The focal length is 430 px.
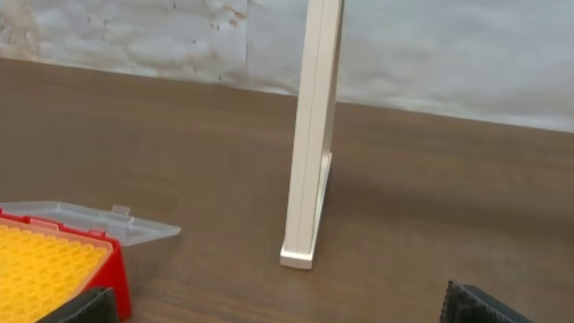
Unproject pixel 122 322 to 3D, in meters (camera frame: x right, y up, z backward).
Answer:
(-0.113, -0.110, -0.297)

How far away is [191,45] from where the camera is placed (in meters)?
0.648

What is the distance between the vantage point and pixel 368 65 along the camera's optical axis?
0.607m

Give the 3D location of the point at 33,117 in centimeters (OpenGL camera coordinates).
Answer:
(-32.5, 5.7, -54.9)

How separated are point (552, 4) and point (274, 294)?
484 mm

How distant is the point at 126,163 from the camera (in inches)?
18.35

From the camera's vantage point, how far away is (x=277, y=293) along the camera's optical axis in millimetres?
326

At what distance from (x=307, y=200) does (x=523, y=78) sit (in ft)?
1.331

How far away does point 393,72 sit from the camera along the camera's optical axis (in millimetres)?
604

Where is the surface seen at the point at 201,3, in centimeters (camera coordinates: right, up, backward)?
(-12.2, 22.6, -61.6)

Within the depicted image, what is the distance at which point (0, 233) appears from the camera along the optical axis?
28.0cm

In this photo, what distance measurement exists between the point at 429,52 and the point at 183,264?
42.8cm

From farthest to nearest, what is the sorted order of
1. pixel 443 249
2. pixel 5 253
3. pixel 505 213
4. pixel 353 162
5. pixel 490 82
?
1. pixel 490 82
2. pixel 353 162
3. pixel 505 213
4. pixel 443 249
5. pixel 5 253

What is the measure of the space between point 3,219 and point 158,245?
0.116 m

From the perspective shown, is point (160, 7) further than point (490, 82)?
Yes

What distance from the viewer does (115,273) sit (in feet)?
0.899

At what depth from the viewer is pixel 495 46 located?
1.840 feet

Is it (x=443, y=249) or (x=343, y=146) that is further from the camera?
(x=343, y=146)

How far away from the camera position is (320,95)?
302 millimetres

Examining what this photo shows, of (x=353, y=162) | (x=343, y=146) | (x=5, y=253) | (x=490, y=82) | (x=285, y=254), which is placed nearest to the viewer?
(x=5, y=253)

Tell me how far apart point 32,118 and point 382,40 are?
0.470 metres

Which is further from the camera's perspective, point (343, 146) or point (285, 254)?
point (343, 146)

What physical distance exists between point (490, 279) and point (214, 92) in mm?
446
